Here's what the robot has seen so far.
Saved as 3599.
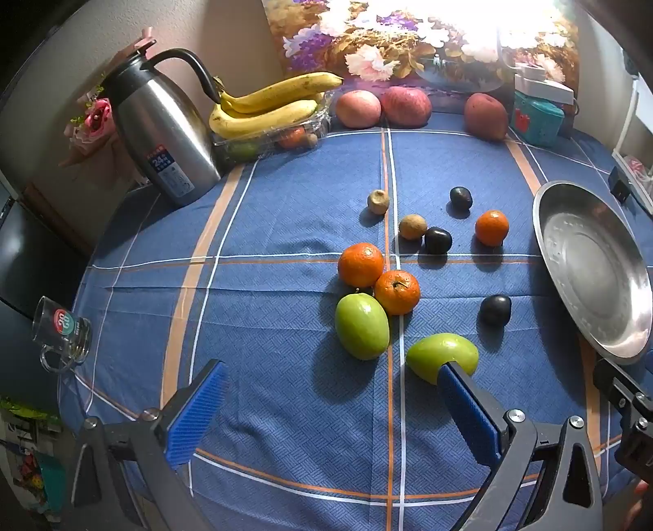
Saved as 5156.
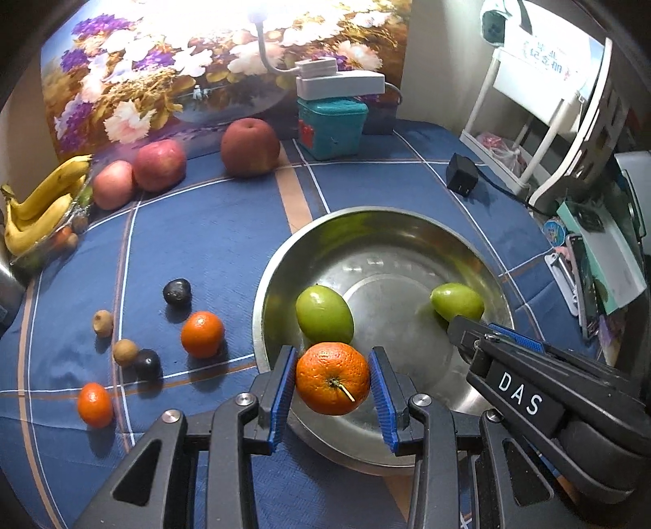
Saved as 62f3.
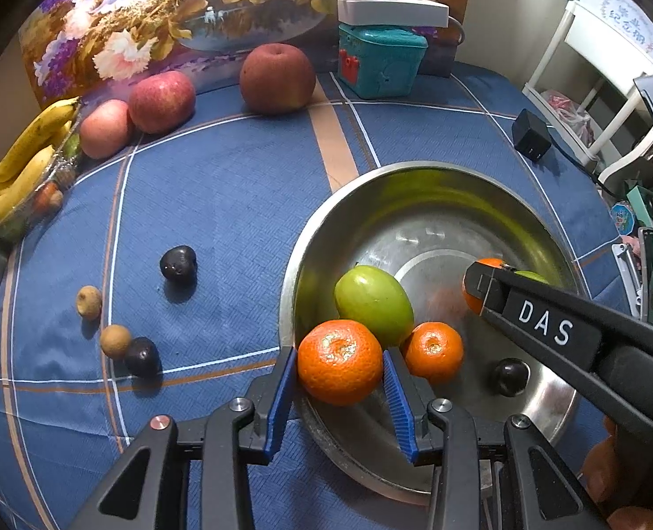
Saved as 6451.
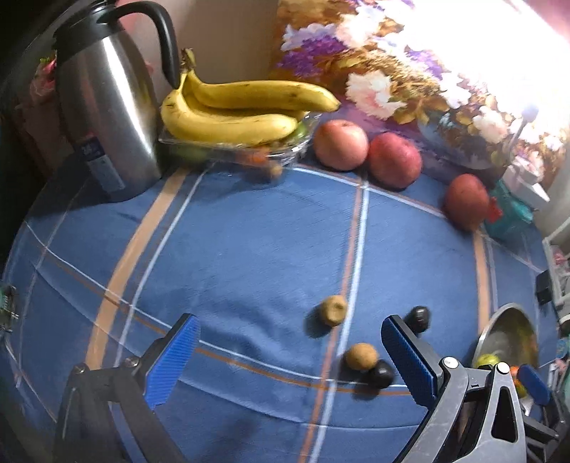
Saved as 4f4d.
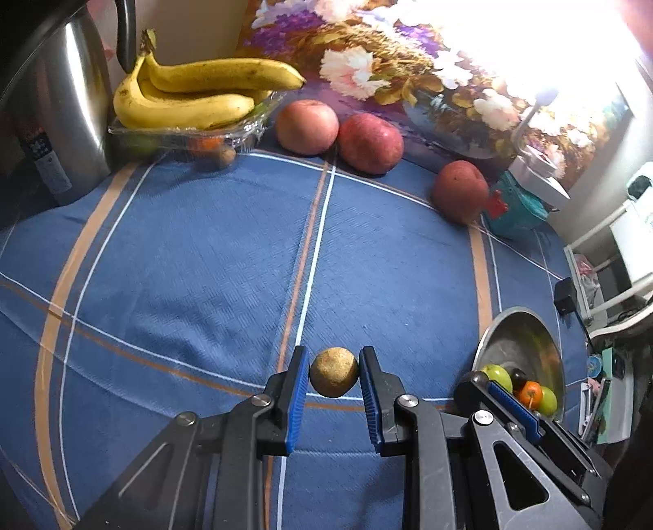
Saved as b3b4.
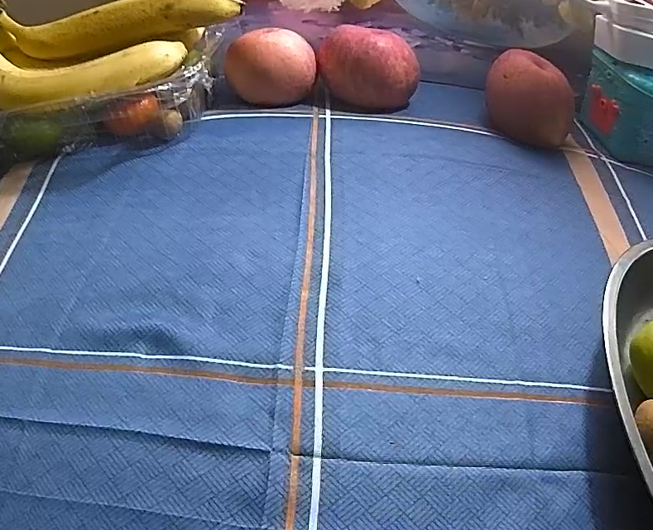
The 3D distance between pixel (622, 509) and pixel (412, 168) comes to 24.6 cm.
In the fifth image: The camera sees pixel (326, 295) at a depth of 20.6 cm.
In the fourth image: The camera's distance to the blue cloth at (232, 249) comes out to 21.1 cm.
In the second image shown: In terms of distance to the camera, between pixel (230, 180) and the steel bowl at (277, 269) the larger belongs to pixel (230, 180).
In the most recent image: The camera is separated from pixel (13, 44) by 34.0 cm.
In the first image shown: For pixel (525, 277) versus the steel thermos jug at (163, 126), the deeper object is the steel thermos jug at (163, 126).
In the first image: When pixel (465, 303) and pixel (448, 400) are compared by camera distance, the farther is pixel (465, 303).
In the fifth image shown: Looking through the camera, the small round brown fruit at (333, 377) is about 11.3 cm away.
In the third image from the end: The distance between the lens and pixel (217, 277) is 19.7 cm.
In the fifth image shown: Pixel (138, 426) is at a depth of 12.2 cm.
